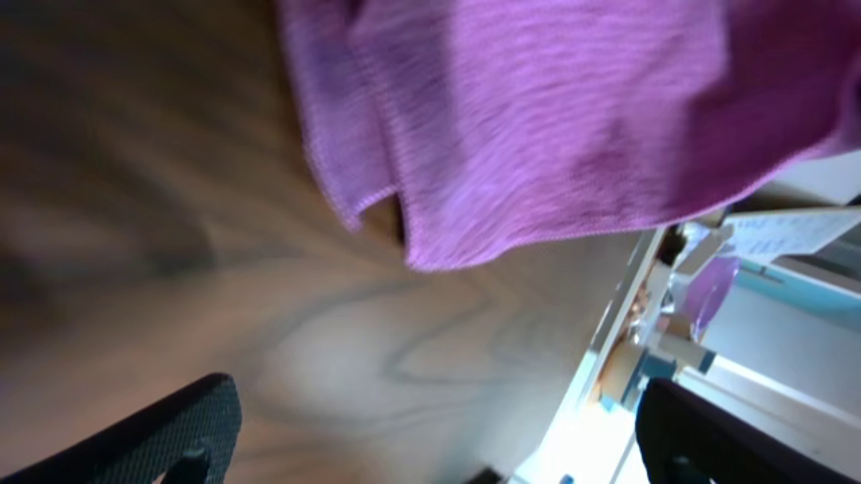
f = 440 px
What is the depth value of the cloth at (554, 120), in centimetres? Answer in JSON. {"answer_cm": 20.8}
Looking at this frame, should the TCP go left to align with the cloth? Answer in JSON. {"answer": false}
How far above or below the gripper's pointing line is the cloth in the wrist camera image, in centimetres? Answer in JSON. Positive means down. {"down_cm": -3.3}
